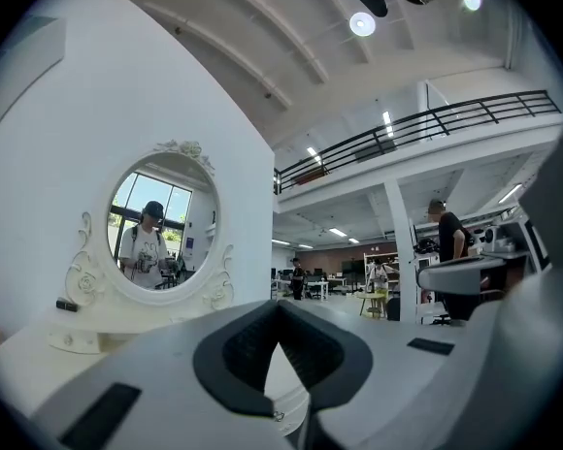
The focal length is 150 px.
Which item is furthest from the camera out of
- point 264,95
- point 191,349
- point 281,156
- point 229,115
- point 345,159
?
point 281,156

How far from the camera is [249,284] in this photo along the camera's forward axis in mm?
762

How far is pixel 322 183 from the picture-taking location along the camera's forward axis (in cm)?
279.0

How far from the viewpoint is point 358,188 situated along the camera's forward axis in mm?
2371

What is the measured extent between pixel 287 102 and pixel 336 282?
7.263 metres

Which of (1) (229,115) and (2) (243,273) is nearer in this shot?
(2) (243,273)

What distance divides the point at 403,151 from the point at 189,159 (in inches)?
113.79

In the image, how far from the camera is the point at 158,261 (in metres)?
0.445

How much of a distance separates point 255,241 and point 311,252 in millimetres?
5405

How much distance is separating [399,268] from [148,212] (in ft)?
8.556

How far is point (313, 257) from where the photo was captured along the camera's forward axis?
6034 millimetres

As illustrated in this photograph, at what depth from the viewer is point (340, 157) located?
3.154m

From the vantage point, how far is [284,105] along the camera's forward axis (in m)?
3.985

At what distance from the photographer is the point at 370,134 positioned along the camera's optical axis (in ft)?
8.631

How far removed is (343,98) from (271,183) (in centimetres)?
438.5

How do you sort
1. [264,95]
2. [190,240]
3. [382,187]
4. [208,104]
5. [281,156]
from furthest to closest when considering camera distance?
[281,156] → [264,95] → [382,187] → [208,104] → [190,240]

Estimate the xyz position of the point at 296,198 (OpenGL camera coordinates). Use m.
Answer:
(0.347, 0.616, -3.318)

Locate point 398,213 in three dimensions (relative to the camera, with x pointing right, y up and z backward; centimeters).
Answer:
(175.4, 16.5, -186.5)

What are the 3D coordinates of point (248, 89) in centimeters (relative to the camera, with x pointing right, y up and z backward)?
(-99.2, 414.6, -343.3)

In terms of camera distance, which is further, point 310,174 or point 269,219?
point 310,174

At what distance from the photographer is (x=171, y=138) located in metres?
0.519

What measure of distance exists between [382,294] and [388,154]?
9.306ft

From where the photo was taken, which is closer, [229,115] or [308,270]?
[229,115]
